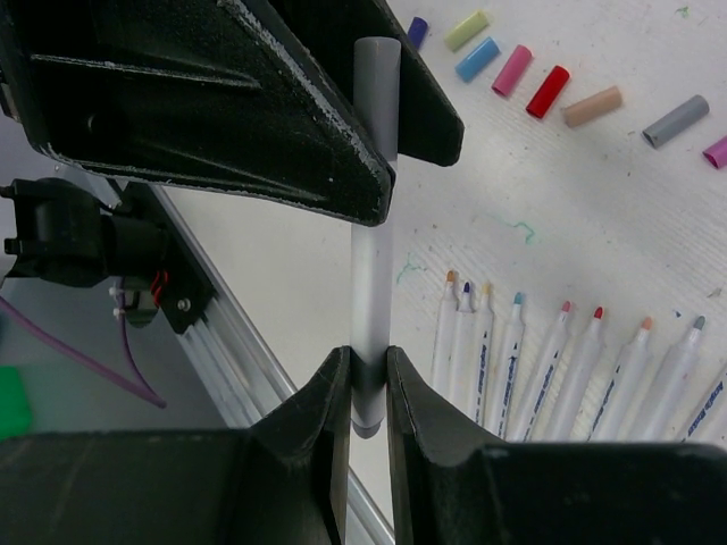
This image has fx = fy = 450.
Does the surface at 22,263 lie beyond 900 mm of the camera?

No

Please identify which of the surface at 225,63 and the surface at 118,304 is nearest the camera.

The surface at 225,63

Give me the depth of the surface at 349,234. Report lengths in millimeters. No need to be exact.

About 370 mm

